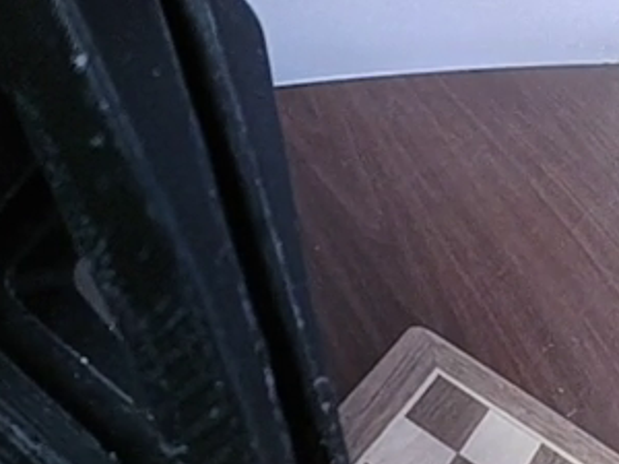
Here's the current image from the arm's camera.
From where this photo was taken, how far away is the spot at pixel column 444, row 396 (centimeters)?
31.9 cm
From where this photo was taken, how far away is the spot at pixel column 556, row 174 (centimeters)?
50.2 cm
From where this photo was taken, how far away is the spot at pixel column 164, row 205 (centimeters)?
6.5 cm
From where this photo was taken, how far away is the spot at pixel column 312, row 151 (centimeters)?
48.4 cm
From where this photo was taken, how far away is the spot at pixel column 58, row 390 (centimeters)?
8.0 cm
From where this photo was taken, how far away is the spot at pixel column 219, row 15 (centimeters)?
9.0 cm
